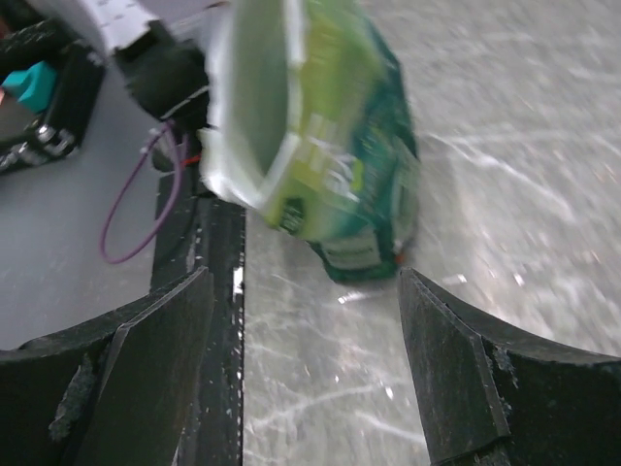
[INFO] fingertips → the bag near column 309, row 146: 8 centimetres.
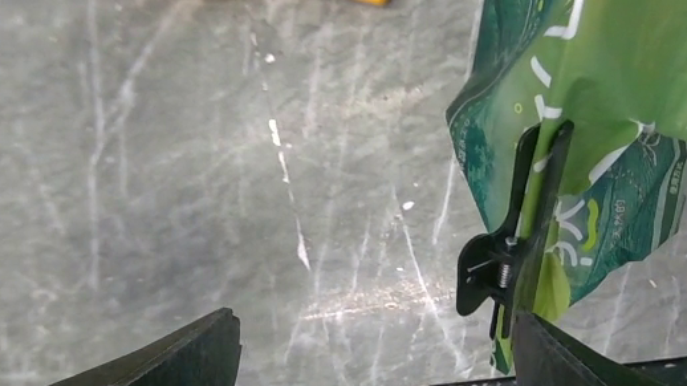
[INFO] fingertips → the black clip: 6 centimetres.
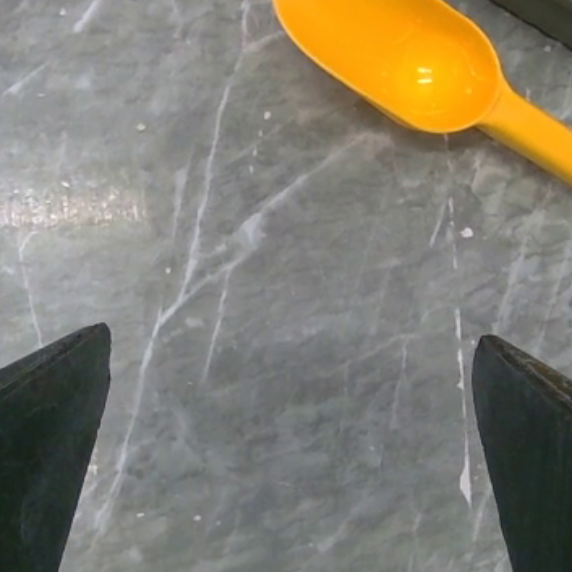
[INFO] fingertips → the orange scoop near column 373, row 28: 21 centimetres.
